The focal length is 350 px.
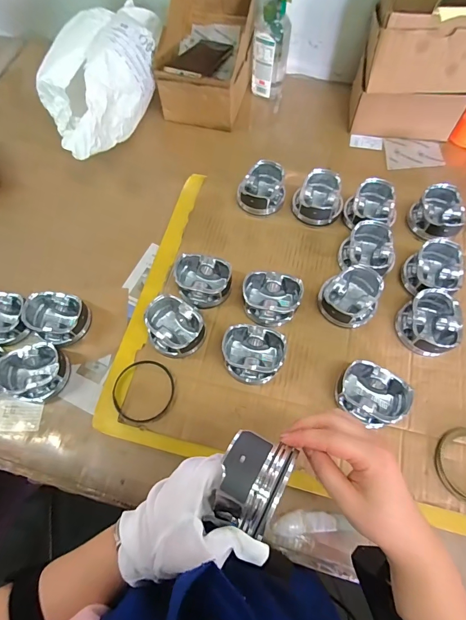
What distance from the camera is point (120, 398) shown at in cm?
48.7

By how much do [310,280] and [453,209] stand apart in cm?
26.5

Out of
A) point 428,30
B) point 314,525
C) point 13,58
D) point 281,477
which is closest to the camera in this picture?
point 281,477

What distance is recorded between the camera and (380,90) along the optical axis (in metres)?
0.624

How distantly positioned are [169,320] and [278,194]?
0.289 meters

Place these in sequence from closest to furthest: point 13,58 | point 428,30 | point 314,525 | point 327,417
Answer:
point 327,417, point 314,525, point 428,30, point 13,58

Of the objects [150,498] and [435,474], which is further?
[435,474]

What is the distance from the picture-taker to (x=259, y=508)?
0.241m

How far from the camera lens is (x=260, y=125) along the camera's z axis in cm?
82.0

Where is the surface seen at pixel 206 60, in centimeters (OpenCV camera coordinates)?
(-5.6, -51.4, 73.3)

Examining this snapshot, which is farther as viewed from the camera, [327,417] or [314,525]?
[314,525]

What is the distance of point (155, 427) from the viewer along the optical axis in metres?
0.468

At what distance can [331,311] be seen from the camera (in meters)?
0.506

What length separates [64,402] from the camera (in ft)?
1.613

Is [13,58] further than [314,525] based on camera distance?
Yes

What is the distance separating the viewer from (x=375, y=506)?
0.831ft

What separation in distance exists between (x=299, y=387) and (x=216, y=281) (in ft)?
0.677

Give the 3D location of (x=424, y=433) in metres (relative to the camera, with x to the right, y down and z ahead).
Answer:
(0.254, 0.165, 0.464)

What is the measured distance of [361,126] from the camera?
2.273 ft

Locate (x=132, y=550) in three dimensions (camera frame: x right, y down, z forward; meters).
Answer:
(-0.076, 0.183, 0.254)

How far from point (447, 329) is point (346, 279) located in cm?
15.3

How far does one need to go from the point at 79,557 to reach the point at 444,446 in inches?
17.28

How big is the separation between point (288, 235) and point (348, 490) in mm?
433
